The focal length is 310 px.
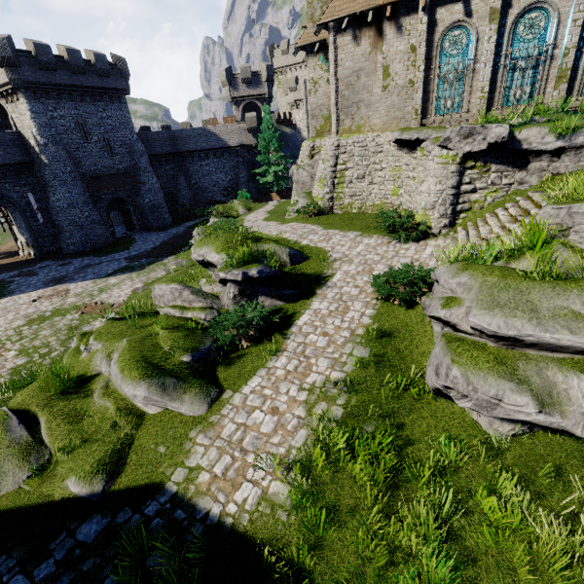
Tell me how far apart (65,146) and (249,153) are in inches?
798

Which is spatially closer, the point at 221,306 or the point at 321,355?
the point at 321,355

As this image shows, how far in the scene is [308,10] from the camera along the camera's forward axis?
65.7ft

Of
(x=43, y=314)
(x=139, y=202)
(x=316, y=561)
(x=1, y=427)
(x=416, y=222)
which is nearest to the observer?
(x=316, y=561)

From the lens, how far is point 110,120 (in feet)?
106

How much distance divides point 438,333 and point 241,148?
130ft

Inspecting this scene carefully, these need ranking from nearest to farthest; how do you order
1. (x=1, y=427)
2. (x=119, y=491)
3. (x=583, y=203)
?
(x=119, y=491) < (x=583, y=203) < (x=1, y=427)

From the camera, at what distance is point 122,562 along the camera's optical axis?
4.61m

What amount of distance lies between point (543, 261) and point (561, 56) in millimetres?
14519

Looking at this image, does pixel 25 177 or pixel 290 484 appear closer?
pixel 290 484

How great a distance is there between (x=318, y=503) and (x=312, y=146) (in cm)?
2282

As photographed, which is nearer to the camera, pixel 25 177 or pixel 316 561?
pixel 316 561

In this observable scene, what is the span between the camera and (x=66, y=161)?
94.5 ft

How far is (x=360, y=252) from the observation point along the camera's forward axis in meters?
13.2

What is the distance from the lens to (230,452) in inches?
235

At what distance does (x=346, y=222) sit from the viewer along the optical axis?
1718cm

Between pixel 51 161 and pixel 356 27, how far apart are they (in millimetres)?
27815

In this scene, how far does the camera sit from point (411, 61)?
53.3 ft

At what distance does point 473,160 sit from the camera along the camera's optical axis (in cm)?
1272

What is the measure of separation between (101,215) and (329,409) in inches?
1380

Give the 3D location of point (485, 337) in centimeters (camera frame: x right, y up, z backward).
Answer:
(354, -83, -572)

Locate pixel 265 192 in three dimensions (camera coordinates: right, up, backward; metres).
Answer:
(-3.57, 13.43, -41.85)

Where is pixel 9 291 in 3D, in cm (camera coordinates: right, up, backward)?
(-2014, 4, -2215)
